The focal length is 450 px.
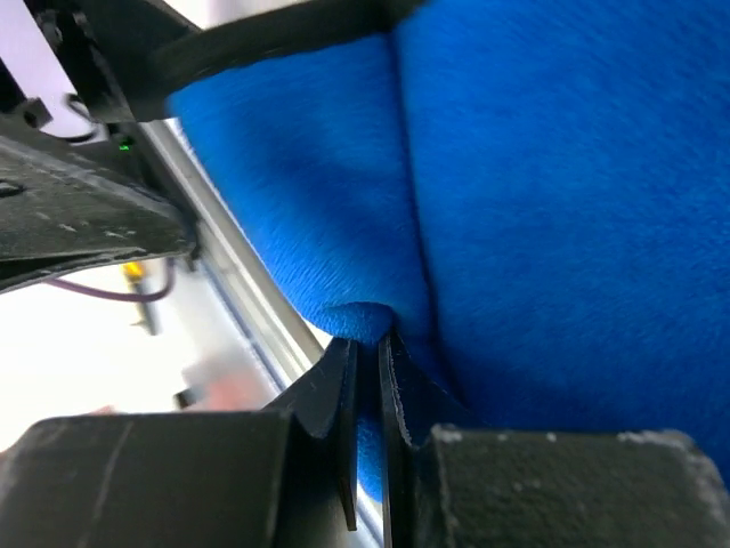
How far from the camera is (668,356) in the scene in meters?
0.087

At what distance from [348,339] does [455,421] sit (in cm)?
9.1

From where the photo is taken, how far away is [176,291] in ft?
1.660

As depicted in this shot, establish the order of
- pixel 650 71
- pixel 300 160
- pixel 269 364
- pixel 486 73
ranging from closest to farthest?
pixel 650 71
pixel 486 73
pixel 300 160
pixel 269 364

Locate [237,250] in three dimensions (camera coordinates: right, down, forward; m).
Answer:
(-0.088, -0.020, 0.289)

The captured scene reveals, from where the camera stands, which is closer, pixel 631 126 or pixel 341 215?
pixel 631 126

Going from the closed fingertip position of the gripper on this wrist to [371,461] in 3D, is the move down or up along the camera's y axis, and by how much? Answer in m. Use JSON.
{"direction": "down", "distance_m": 0.030}

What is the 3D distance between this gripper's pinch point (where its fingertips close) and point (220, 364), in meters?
0.344

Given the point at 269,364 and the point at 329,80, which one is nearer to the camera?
the point at 329,80

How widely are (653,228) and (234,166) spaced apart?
0.094m

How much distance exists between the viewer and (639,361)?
0.092 m

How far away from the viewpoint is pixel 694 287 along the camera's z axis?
80 millimetres

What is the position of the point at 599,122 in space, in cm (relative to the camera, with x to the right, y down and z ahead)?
(4.1, -2.9, 8.1)

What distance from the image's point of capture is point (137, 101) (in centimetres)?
17.3

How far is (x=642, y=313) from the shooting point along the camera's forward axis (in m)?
0.088

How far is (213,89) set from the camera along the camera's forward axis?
108 millimetres

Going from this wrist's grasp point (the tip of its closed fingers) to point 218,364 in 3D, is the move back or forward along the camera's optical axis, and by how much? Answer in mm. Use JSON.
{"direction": "forward", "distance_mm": 312}

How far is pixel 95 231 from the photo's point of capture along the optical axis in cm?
10.6

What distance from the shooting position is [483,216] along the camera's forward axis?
0.105 meters

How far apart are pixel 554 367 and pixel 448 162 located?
5.5cm

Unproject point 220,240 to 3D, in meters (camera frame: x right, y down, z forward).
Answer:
(-0.105, -0.028, 0.306)

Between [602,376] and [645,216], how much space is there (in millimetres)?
37

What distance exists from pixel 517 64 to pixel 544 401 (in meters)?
0.078

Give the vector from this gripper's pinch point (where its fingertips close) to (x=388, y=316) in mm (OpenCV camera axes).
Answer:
(5, -8, -25)

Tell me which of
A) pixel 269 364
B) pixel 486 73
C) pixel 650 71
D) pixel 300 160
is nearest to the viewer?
pixel 650 71
